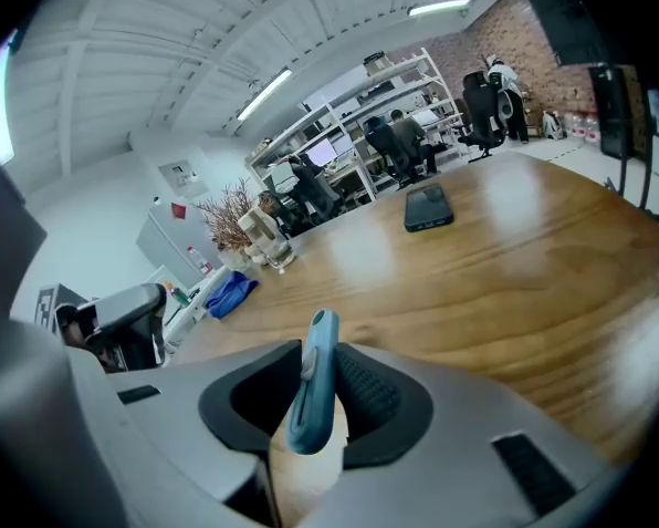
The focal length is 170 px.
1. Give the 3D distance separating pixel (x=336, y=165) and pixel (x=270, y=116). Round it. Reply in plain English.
80 in or so.
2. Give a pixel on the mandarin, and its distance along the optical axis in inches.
I don't see any mandarin in this image.
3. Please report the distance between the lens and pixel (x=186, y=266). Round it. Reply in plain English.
Approximately 47 in.
